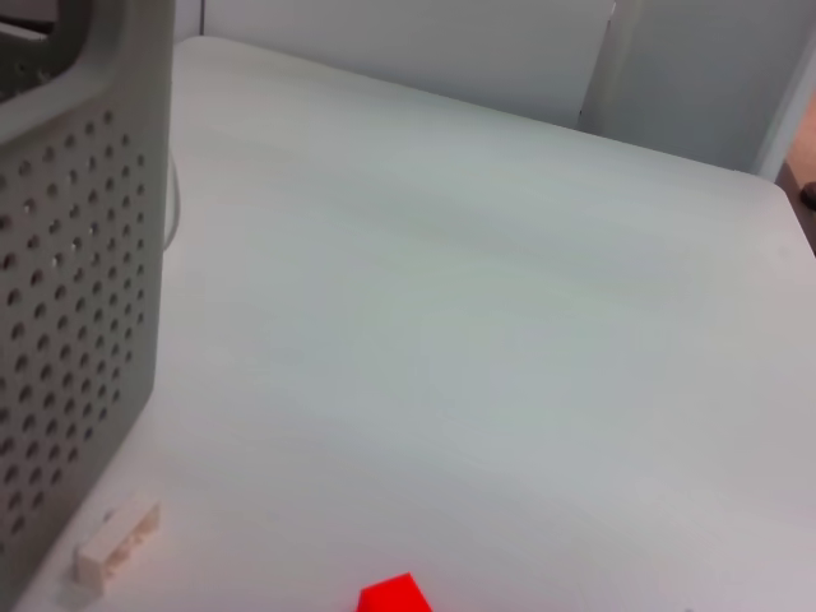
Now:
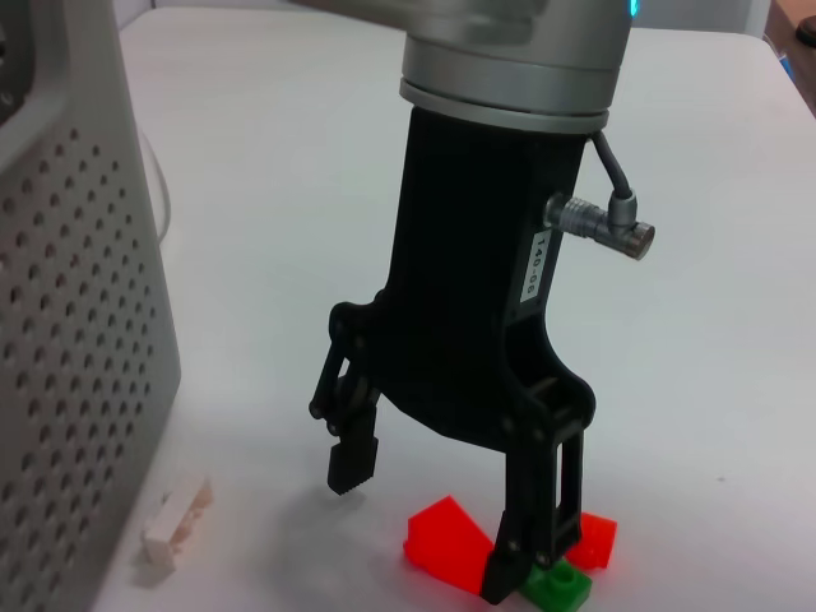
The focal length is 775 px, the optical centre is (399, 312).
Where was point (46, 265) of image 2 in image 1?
[47, 241]
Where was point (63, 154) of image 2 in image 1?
[92, 134]
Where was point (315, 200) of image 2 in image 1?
[323, 246]
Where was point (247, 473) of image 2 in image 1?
[200, 507]
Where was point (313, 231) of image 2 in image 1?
[315, 275]
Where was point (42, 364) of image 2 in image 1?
[18, 342]
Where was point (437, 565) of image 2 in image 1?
out of view
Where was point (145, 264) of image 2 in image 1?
[145, 267]
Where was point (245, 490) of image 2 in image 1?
[194, 524]
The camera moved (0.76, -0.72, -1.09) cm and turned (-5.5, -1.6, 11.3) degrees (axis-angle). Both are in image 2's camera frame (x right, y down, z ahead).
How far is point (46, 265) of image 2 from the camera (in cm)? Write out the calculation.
Match in image 1: (47, 241)
Lens distortion: small
Corrected for the turn = (47, 241) rotated by (5.5, 1.6, -11.3) degrees = (55, 235)
Shift in y = 235 − 265 = -30 px
Pixels from centre = 235 − 312 = -77 px
Depth = (focal length × move down − pixels from centre × move ahead) ÷ shift = (775 × (-0.72) − (-77) × (-1.09)) ÷ (-30) = (-558 − 83.93) ÷ (-30) = -641.93 ÷ (-30) = 21.4 cm
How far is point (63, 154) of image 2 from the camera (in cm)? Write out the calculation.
Match in image 1: (92, 134)
Lens distortion: small
Corrected for the turn = (92, 134) rotated by (5.5, 1.6, -11.3) degrees = (73, 120)
Shift in y = 120 − 154 = -34 px
Pixels from centre = 120 − 312 = -192 px
Depth = (focal length × move down − pixels from centre × move ahead) ÷ shift = (775 × (-0.72) − (-192) × (-1.09)) ÷ (-34) = (-558 − 209.28) ÷ (-34) = -767.28 ÷ (-34) = 22.6 cm
